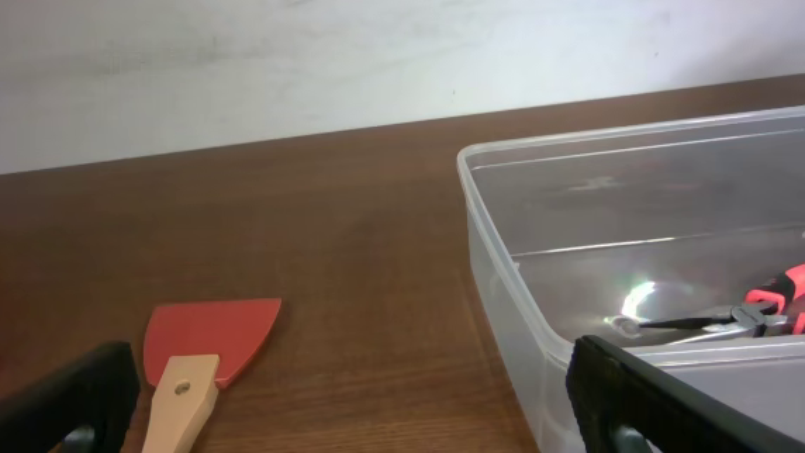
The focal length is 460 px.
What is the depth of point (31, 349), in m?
0.343
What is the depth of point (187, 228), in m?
0.459
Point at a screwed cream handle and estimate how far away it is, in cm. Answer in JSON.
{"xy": [183, 398], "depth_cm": 27.0}
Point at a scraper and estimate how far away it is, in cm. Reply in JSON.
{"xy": [206, 335], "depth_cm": 31.3}
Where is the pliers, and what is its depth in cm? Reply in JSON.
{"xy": [753, 318], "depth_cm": 27.2}
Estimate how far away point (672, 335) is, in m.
0.287
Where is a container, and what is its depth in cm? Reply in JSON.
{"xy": [634, 221], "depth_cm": 35.2}
